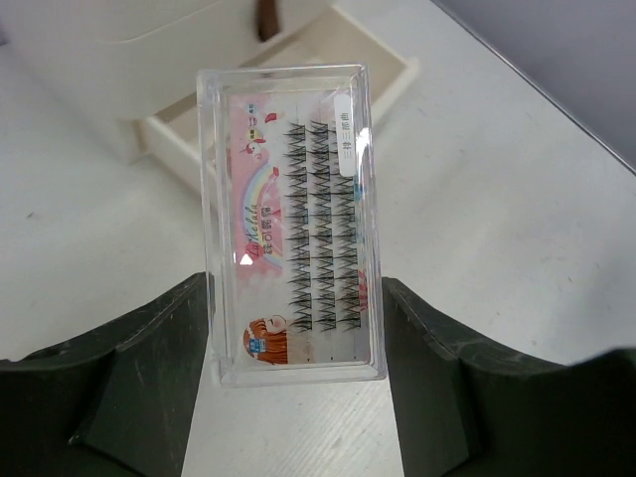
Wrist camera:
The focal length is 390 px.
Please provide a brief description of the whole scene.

Two black gripper fingers hold a clear plastic case with rows of dark false lash clusters and a pink illustrated card above a pale surface. Behind it, a white container with an open drawer stands out of focus. A grey surface is visible in the upper right corner.

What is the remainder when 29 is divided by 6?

The remainder when 29 is divided by 6 is 5.

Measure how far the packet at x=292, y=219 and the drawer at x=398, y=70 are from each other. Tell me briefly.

Just about 0.341 metres.

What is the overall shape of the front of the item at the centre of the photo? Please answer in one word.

Rectangular

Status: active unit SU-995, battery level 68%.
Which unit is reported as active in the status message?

The active unit is SU-995.

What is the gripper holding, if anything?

A clear case of false eyelashes

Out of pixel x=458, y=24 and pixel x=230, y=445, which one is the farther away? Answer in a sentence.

The farther one is pixel x=458, y=24.

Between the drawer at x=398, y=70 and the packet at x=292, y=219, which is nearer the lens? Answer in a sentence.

The packet is closest.

